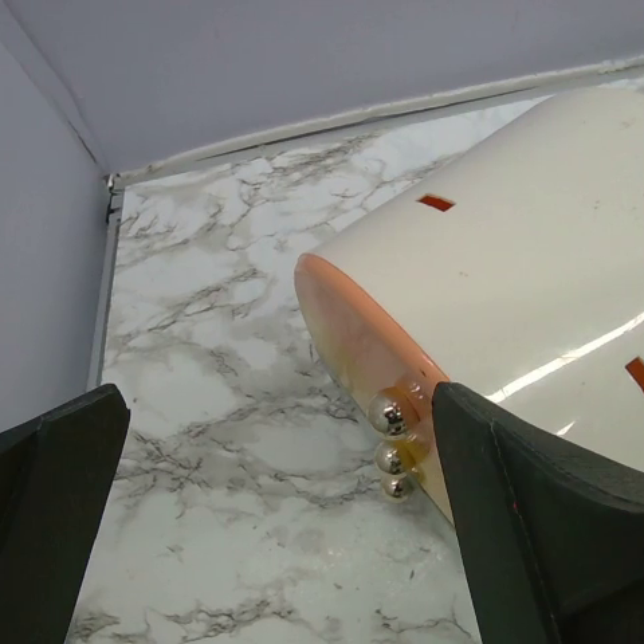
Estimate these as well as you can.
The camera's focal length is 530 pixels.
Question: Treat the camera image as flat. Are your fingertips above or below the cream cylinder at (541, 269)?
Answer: below

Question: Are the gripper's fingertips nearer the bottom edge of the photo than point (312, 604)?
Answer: no

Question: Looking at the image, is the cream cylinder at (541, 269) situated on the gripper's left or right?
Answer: right

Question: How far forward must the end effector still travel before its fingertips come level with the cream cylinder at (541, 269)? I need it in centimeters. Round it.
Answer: 6 cm

